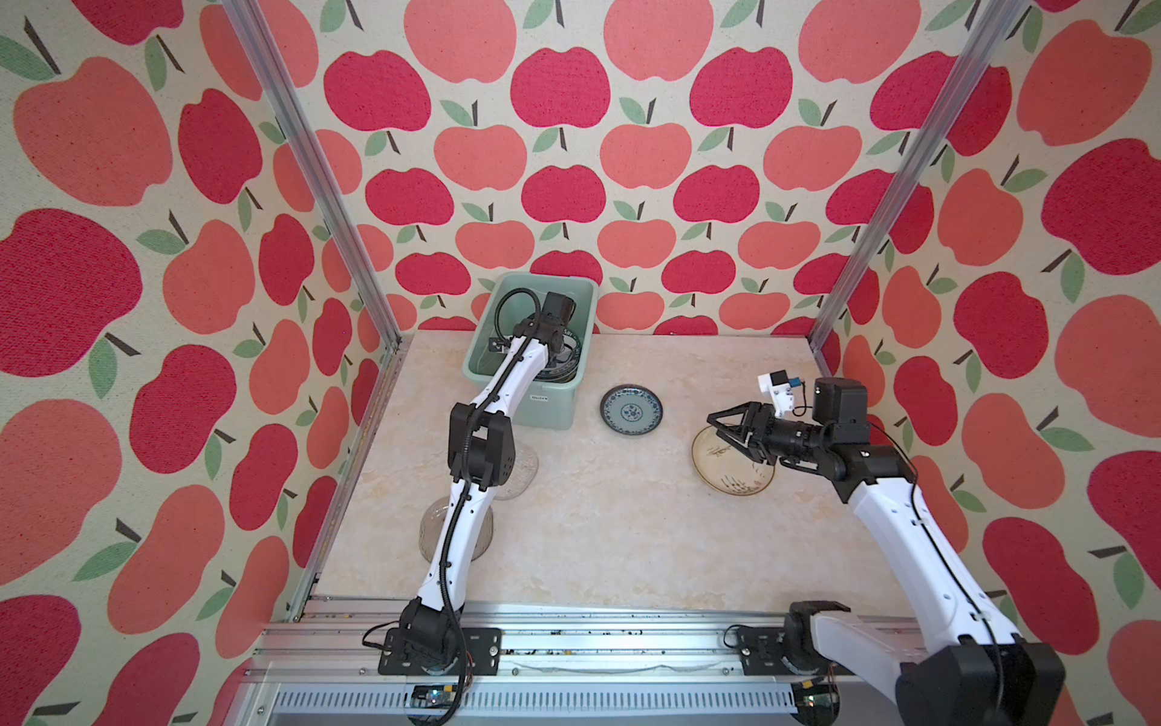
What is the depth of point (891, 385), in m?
0.973
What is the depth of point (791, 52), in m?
0.782
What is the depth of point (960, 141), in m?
0.800
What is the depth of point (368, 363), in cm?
115.2
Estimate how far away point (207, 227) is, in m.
0.642
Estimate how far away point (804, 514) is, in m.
0.914
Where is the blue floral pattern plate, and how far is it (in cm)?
(625, 409), 107.4 cm
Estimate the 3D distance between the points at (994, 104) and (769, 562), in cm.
88.0
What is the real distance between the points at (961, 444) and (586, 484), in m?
0.700
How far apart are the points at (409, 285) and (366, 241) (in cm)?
14.2
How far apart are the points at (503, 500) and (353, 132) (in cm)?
78.9
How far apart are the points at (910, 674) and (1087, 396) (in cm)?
47.3
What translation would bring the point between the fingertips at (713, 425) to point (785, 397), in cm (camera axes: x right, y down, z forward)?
10.4, -4.8, -4.1
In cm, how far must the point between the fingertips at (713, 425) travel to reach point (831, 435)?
19.5
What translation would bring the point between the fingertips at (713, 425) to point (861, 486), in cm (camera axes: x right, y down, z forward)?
10.8, 4.9, -22.9
